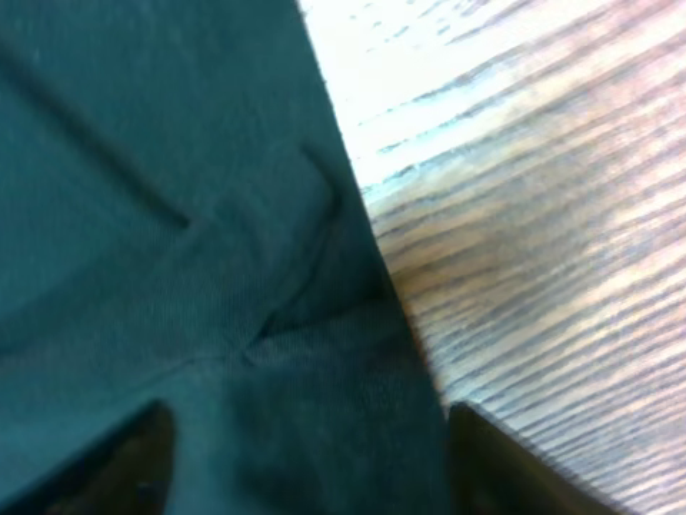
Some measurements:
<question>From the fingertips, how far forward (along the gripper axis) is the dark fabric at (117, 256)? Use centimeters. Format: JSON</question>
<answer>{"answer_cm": 6.6}</answer>
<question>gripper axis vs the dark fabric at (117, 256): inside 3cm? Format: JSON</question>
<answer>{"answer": false}</answer>
